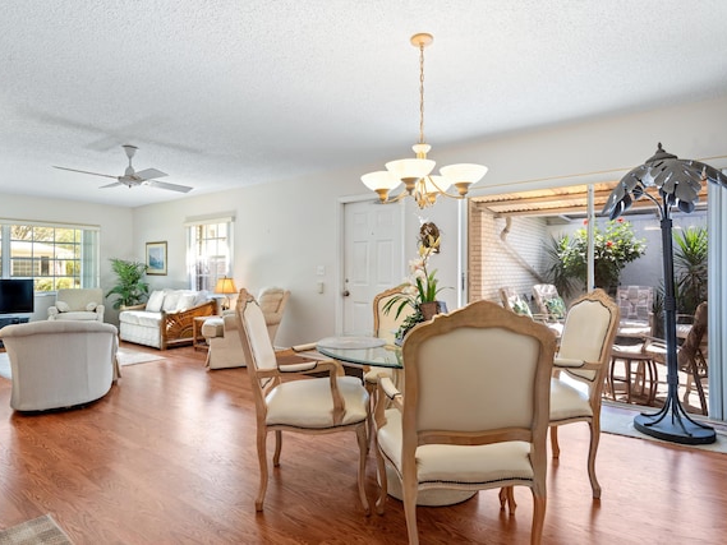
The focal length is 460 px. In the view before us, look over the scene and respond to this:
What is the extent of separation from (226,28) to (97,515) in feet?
8.25

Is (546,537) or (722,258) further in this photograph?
(722,258)

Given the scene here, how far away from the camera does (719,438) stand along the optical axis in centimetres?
310

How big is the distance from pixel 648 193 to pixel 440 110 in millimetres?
1692

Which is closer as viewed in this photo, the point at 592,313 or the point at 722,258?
the point at 592,313

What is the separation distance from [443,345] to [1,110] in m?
4.07

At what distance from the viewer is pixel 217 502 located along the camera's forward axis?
2323mm

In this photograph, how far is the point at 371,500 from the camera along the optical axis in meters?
2.31

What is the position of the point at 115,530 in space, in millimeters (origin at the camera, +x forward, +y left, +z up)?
(2083, 1095, -1142)

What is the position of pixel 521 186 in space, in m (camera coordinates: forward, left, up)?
(4.36, -1.50, 0.81)

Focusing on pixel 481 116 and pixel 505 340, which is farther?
pixel 481 116

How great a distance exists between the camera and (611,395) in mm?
3932

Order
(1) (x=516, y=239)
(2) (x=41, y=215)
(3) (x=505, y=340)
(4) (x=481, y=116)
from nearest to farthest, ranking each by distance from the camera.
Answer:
(3) (x=505, y=340)
(4) (x=481, y=116)
(1) (x=516, y=239)
(2) (x=41, y=215)

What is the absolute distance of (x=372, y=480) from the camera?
2554 mm

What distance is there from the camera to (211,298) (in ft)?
23.9

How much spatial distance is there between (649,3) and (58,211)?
8954 mm

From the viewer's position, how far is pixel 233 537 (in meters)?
2.01

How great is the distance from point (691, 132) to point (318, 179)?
4.05 metres

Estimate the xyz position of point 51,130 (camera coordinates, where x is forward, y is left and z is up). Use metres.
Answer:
(4.25, 2.80, 1.27)

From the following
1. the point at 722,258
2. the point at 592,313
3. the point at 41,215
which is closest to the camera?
the point at 592,313

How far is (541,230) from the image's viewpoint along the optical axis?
4.44 m

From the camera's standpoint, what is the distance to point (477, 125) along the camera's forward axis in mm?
4110

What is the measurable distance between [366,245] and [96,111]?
3056mm
